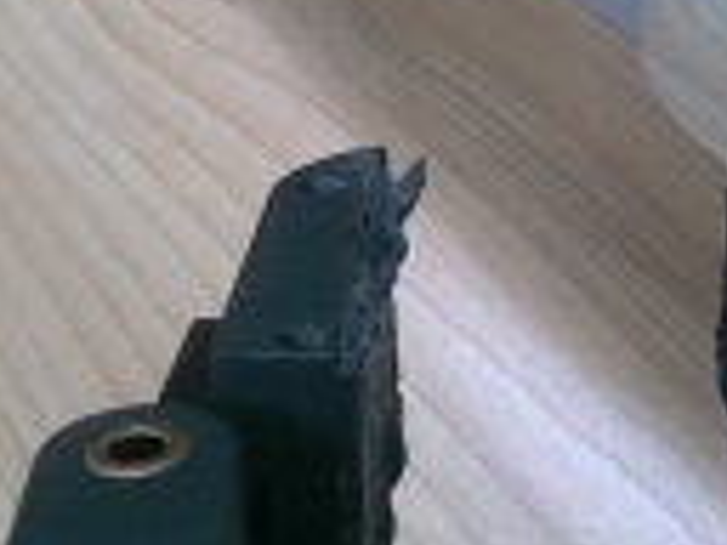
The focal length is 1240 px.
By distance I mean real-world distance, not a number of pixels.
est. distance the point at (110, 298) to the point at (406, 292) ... 1.9 inches
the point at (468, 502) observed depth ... 6.6 inches
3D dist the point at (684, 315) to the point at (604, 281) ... 0.5 inches
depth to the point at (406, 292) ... 7.4 inches
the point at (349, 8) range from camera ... 8.7 inches
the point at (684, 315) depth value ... 6.9 inches
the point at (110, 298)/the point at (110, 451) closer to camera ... The point at (110, 451)
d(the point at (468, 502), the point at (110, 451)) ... 4.0 inches
